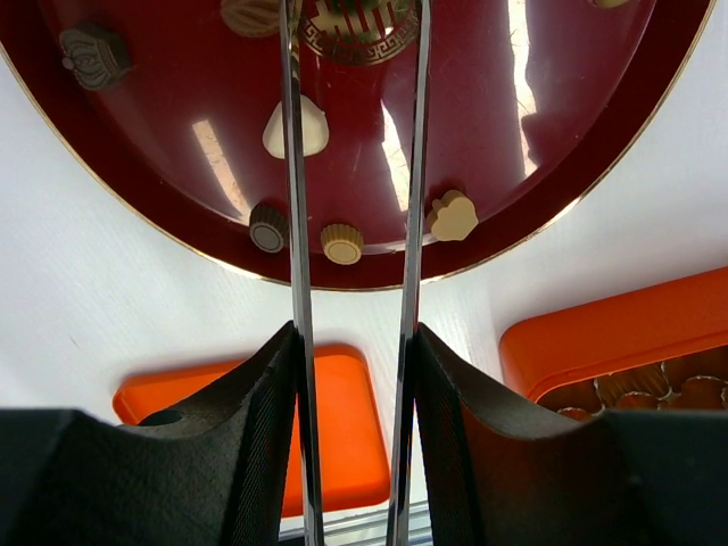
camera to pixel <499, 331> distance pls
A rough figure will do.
The distance between the lens and pixel <499, 331> is 314 mm.
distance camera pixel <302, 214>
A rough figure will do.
Pixel <302, 214> has a depth from the camera of 138 mm.
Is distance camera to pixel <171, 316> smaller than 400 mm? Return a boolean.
True
